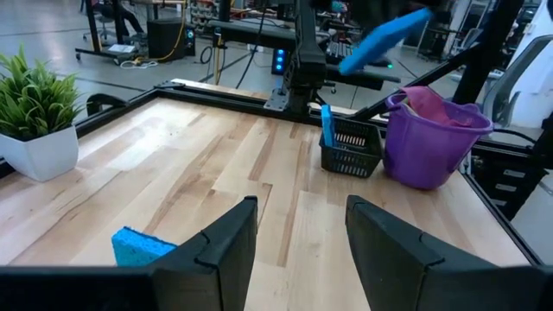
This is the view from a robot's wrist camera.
Q: From the camera's perspective, should a hand pushing the blue sponge at (139, 249) sideways toward the gripper start on its right or left side?
A: Left
Q: Within the frame, could more equal-width items be lined up side by side to the left of the purple bucket at (427, 148) than to its right?
A: Yes
